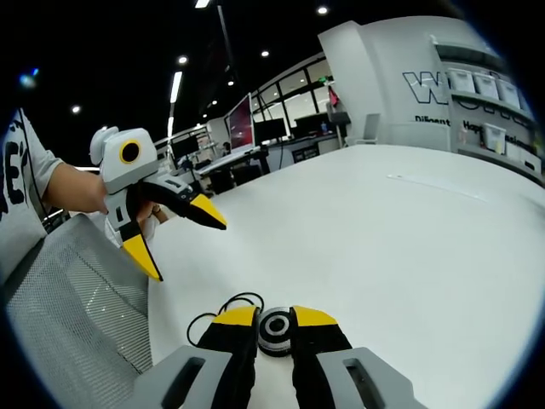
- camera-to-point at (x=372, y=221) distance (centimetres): 25.3
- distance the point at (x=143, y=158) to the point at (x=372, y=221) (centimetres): 33.3
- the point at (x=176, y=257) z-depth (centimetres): 30.0
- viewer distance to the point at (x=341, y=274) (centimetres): 18.2
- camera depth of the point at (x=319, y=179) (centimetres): 50.8
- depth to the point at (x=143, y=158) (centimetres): 16.7
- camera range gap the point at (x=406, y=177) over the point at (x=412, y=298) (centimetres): 25.1
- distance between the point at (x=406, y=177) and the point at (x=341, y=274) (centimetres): 37.2
